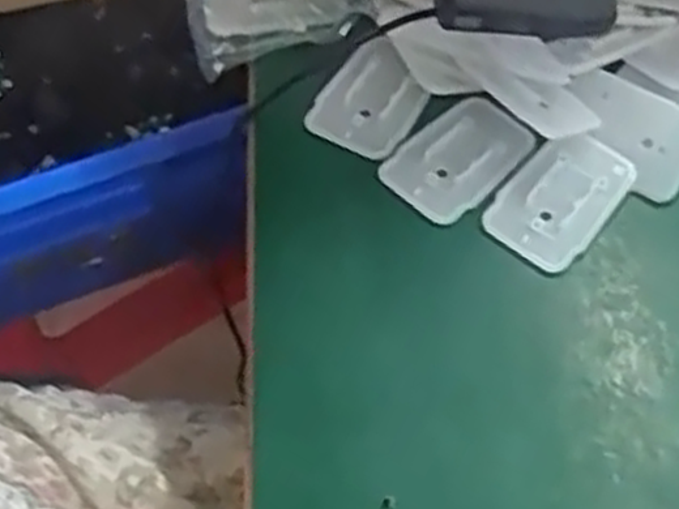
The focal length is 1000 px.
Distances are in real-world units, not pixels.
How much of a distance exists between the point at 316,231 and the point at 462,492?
0.129m

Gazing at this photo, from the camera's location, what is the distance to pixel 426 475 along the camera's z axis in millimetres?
377

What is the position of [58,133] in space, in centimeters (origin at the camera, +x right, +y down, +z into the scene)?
(-18.9, -8.2, 70.4)

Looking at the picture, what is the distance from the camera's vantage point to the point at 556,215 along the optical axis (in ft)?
1.402

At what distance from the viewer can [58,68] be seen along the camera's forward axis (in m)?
0.715

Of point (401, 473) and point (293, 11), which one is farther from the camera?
point (293, 11)

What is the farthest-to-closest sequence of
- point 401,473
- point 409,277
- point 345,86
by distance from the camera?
point 345,86 → point 409,277 → point 401,473

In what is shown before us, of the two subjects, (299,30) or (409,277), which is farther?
(299,30)

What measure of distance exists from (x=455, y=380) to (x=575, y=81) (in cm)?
15.2

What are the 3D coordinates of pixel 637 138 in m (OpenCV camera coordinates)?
(0.135, -0.053, 0.442)

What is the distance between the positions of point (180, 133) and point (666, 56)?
28.6 centimetres

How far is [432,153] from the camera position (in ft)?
1.467

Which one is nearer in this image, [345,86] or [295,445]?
[295,445]

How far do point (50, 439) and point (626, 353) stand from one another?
27.1cm

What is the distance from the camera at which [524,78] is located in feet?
1.420

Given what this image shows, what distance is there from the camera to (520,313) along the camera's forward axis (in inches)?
16.24

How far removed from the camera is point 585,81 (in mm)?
450

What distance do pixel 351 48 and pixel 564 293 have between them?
15.3cm

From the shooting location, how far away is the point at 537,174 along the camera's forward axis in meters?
0.440

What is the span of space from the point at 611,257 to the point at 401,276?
92mm

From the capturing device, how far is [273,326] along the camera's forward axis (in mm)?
410

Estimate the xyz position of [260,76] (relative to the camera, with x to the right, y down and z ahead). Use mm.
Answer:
(-37, -84, 478)

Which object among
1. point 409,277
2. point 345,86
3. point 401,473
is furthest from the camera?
point 345,86
